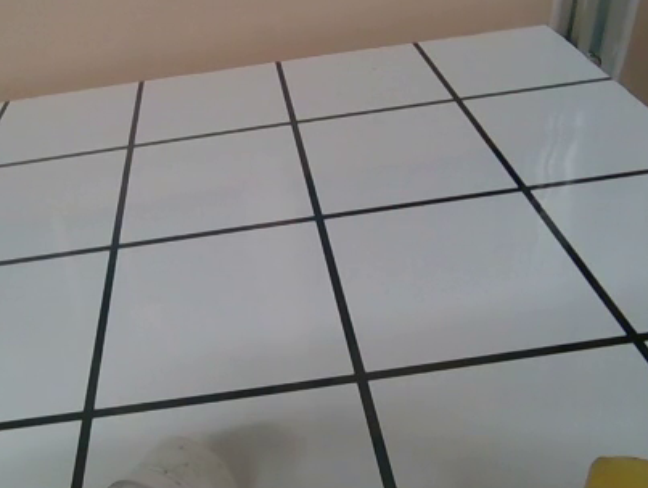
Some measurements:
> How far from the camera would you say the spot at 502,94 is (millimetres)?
It's roughly 398 millimetres from the lens.
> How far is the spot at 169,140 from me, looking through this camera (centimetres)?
It's roughly 37.9 centimetres from the lens.
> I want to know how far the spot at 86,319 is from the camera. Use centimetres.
I'd estimate 25.9 centimetres.
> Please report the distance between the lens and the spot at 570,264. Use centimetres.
About 27.2 centimetres.
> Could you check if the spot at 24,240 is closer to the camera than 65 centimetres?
yes
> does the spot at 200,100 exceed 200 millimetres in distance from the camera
yes
